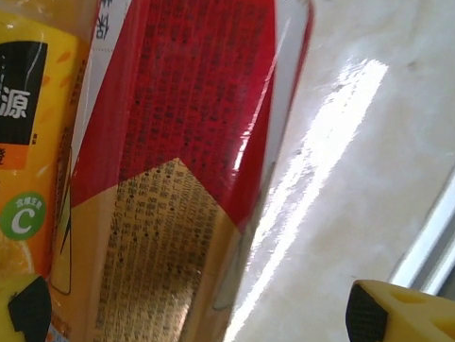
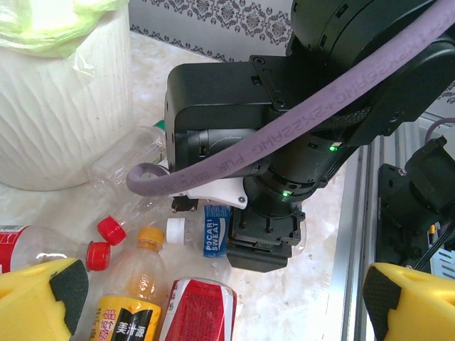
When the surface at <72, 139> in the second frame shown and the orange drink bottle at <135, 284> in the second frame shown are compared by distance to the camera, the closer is the orange drink bottle at <135, 284> in the second frame shown.
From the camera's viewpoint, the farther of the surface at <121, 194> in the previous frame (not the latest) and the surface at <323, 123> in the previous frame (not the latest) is the surface at <323, 123> in the previous frame (not the latest).
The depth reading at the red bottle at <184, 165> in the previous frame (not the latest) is 101 millimeters.
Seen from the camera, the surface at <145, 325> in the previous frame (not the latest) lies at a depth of 105 millimeters.
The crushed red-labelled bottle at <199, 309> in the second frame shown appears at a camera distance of 251 millimeters.
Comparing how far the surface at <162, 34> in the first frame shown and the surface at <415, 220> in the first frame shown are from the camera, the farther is the surface at <415, 220> in the first frame shown.
